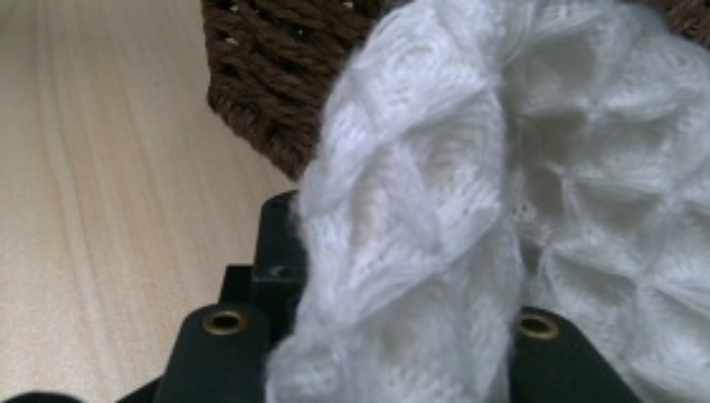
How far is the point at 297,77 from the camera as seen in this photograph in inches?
5.55

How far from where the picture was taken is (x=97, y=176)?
15.5 centimetres

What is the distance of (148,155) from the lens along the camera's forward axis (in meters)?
0.162

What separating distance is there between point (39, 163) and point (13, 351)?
0.196ft

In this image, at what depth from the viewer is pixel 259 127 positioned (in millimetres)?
161

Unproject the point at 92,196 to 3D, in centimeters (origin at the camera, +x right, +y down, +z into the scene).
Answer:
(-7.5, -0.1, 15.0)

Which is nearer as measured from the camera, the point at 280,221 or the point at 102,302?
the point at 280,221

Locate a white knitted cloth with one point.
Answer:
(518, 206)

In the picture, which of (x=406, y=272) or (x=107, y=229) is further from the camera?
(x=107, y=229)

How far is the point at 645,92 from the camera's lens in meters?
0.078

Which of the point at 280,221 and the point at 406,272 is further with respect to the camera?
the point at 280,221

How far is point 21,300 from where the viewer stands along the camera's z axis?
129 millimetres

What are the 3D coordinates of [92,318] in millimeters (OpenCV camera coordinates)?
(-64, 29, 129)

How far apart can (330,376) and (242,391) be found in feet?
0.034

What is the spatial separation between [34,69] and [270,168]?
94 mm

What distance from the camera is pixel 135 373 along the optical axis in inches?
4.80

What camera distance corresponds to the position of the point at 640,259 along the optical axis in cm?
8.5

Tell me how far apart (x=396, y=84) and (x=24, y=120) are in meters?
0.149
